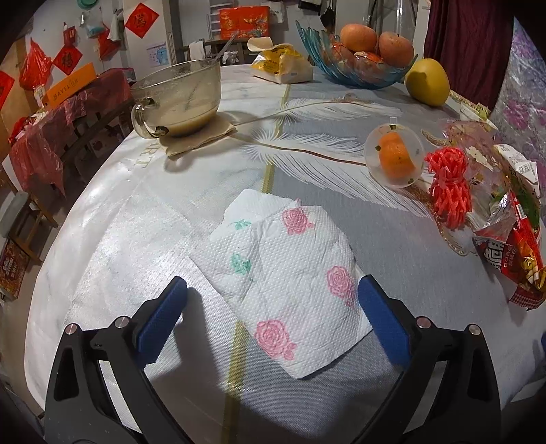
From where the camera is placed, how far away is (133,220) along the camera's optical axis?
0.146 meters

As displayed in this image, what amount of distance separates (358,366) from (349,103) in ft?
1.126

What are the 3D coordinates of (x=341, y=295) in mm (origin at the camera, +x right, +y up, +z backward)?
(37, -42, -106)

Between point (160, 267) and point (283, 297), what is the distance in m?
0.081

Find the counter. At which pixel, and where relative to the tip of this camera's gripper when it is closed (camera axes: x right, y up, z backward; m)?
(136, 212), offset (-0.116, 0.041, -0.021)

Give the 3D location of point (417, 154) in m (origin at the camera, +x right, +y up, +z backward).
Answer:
(0.120, 0.054, -0.140)

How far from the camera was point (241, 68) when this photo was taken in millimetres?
469

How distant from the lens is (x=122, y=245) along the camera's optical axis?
5.14 inches

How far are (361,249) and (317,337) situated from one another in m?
0.066

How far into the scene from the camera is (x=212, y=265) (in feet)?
0.385

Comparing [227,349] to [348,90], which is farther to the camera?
[348,90]

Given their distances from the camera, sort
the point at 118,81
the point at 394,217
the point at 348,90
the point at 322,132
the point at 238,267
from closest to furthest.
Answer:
the point at 238,267 < the point at 394,217 < the point at 322,132 < the point at 348,90 < the point at 118,81

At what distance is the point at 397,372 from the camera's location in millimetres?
79

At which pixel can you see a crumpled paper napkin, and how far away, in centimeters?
(285, 283), 11.1 centimeters

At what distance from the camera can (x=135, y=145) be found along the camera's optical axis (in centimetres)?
22.3

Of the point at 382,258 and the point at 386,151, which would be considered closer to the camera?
the point at 382,258

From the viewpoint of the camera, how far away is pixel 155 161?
0.195 m

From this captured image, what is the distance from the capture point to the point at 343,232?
0.140m

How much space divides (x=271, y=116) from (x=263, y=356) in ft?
0.838
